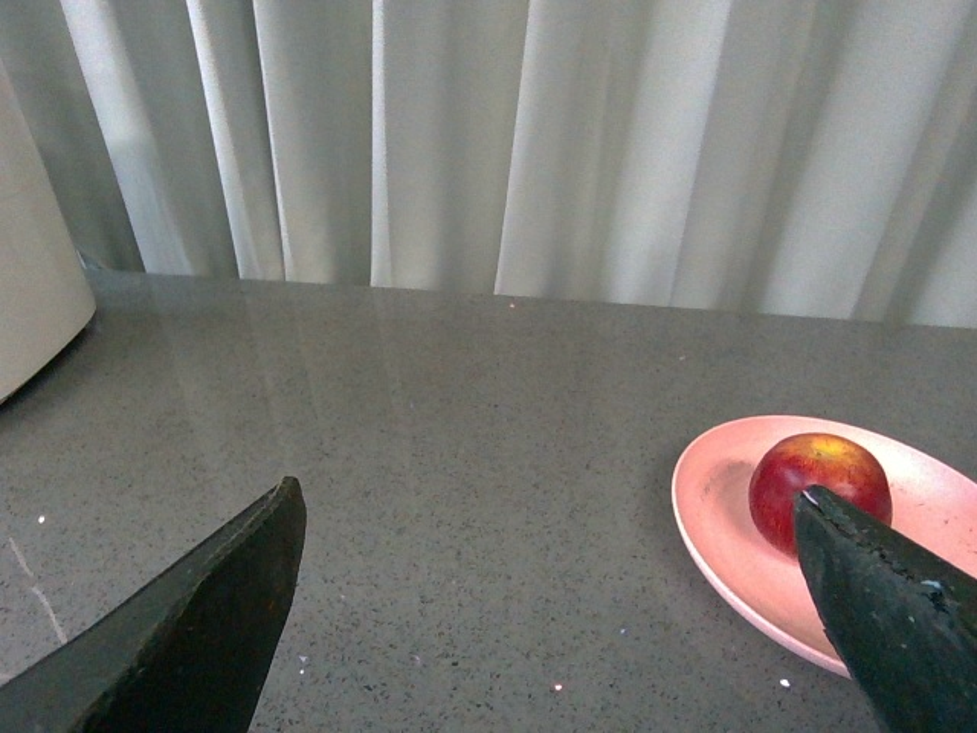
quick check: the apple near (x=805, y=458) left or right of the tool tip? right
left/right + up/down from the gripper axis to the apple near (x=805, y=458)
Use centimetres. right: 18.7 cm / down: 16.1 cm
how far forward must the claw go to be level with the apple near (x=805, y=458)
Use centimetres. ~21.9 cm
